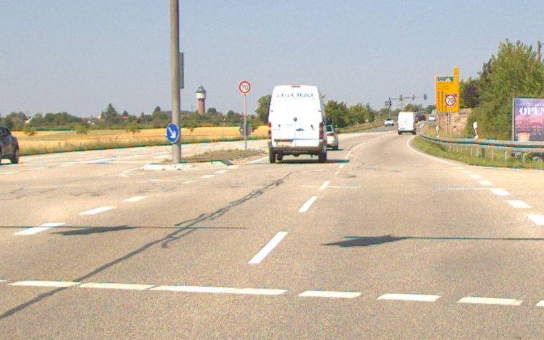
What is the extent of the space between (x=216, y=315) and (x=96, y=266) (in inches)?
130

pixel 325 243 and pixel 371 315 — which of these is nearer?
pixel 371 315

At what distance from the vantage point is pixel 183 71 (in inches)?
1443

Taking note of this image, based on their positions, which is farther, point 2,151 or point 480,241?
point 2,151

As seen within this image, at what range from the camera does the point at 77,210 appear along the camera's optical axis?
19201mm

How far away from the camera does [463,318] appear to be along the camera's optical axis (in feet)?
26.7

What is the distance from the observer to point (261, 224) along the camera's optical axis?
1558 cm

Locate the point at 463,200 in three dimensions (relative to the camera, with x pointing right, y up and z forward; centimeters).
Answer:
(328, -51, 1898)

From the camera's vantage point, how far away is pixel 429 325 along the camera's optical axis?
26.3 feet

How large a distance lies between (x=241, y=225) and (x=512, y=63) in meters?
61.1

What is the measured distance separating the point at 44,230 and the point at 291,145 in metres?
23.5

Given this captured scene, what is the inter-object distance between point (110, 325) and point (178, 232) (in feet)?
20.6

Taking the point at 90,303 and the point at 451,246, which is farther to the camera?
the point at 451,246

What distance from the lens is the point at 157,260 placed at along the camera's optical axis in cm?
1201

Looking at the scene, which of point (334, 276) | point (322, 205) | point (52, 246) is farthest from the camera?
point (322, 205)

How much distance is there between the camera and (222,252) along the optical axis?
1260 centimetres

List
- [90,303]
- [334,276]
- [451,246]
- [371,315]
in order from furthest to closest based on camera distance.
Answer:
[451,246], [334,276], [90,303], [371,315]

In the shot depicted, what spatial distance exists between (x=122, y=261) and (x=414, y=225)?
179 inches

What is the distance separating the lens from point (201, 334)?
7.84m

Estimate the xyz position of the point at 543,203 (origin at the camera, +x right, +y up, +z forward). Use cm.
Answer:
(441, -54, 1784)

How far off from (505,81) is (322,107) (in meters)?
37.3

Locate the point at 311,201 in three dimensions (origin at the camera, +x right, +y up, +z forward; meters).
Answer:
(0.70, -0.53, 19.61)

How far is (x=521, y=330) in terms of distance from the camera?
7.71 metres
